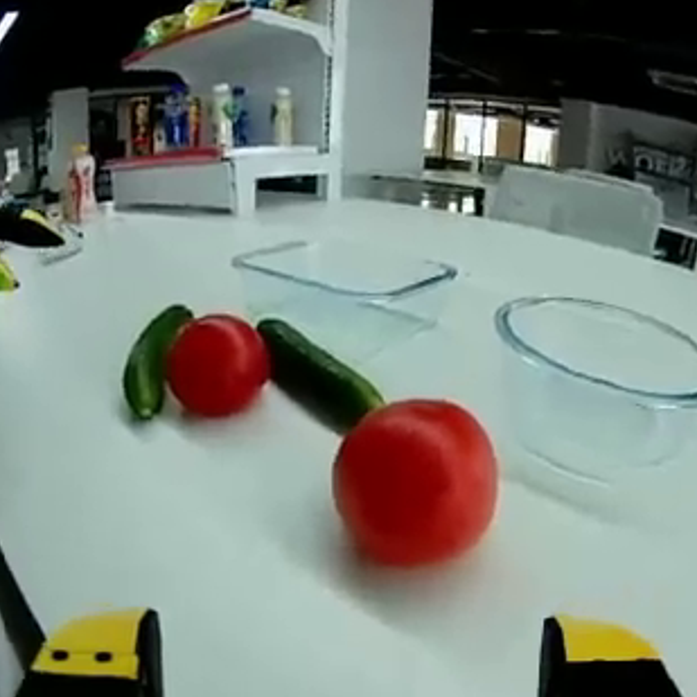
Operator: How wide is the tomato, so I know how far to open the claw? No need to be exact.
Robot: 3 in
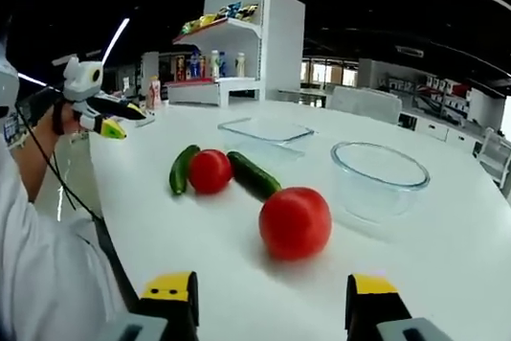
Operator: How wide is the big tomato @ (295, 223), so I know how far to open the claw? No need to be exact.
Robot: 3 in
